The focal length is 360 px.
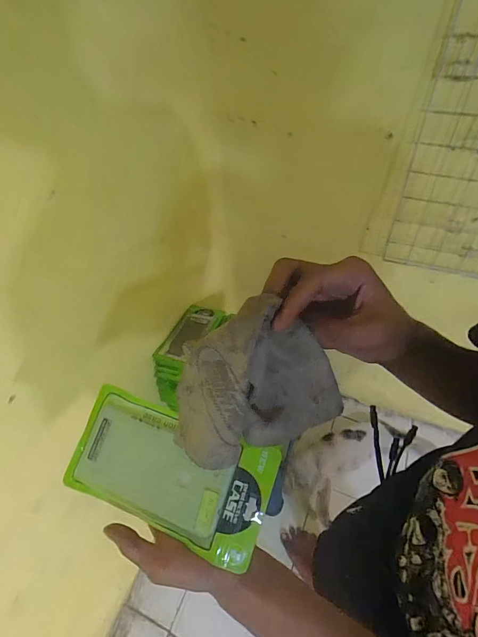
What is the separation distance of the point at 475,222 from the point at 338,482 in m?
1.021

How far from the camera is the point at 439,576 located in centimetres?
32.4

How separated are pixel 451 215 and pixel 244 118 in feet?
1.685

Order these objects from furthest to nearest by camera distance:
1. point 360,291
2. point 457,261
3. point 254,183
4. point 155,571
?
point 254,183 > point 457,261 > point 155,571 > point 360,291

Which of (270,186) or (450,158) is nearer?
(450,158)

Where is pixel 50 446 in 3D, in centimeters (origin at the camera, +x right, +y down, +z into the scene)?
(-34.1, 23.1, 64.4)

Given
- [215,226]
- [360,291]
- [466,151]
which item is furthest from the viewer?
[215,226]

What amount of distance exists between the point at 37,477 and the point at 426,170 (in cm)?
96.4

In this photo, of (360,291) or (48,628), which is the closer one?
(360,291)

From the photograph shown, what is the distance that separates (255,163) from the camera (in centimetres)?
93.0

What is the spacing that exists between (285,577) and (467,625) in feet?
0.489

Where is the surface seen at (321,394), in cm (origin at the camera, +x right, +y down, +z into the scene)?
(6.9, 6.4, 29.8)

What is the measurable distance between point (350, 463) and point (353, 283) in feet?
4.294

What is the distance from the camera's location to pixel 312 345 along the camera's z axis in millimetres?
263

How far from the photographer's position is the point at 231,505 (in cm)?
33.4

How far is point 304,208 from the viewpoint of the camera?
1087mm

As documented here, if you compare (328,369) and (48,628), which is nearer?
(328,369)

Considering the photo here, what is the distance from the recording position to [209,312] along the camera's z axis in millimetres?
1009

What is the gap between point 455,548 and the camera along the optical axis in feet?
1.006

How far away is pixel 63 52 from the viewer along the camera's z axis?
64.8cm

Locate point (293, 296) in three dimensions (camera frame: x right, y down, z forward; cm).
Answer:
(3.9, -1.5, 25.5)

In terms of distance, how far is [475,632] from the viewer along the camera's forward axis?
25.8cm

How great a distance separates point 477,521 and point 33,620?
122.9 cm
